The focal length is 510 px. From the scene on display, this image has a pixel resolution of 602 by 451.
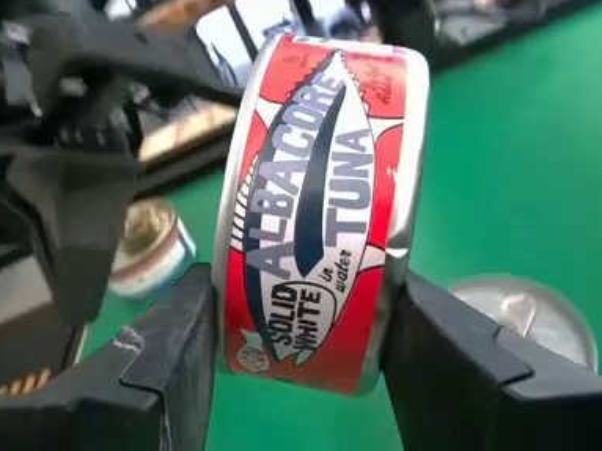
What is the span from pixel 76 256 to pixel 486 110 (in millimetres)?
339

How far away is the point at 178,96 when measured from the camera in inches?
8.49

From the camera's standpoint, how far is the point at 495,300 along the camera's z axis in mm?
253

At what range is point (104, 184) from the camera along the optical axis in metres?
0.24

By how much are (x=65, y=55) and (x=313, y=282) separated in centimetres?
13.7

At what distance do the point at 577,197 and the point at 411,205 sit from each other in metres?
0.27

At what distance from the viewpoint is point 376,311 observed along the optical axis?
9.3 cm

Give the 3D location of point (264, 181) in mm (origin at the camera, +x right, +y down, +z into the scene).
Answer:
(-7, -8, 90)

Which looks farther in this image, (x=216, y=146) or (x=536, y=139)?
(x=216, y=146)

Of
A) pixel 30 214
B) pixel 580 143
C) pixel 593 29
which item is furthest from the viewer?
pixel 593 29

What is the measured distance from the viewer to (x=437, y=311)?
0.08 meters

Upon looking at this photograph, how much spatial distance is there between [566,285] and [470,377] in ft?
0.79

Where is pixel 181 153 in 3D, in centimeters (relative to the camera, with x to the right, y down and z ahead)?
(-13.9, -8.4, 58.1)

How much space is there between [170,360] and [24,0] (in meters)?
0.26

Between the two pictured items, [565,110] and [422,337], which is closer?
[422,337]

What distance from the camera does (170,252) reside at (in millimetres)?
405

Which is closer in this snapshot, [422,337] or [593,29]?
[422,337]

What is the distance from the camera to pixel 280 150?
91 millimetres

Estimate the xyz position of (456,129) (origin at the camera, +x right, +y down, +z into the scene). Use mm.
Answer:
(125, -78, 424)

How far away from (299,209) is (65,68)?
133mm

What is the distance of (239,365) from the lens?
10.3cm

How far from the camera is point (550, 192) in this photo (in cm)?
33.2

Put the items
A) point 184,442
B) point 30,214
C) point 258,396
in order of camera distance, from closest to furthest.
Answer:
point 184,442
point 30,214
point 258,396
